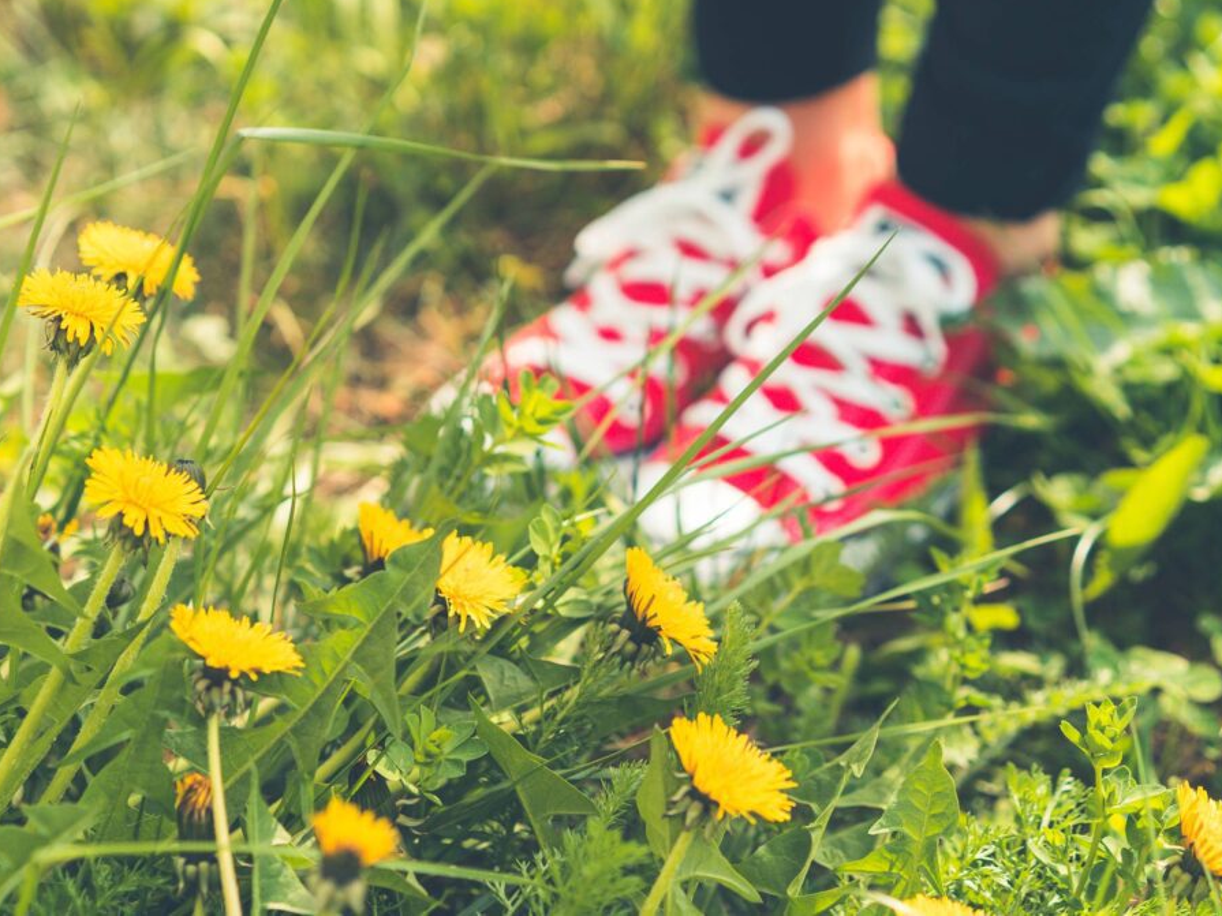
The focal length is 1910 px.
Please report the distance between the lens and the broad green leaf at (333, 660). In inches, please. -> I'd estimate 23 inches.
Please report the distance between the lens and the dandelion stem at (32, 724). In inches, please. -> I'd estimate 22 inches.
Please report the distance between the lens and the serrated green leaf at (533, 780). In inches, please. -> I'd estimate 23 inches.
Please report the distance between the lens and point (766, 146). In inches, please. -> I'd estimate 38 inches.
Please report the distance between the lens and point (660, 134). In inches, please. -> I'd estimate 47 inches.
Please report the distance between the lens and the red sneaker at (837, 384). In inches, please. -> I'd estimate 35 inches.
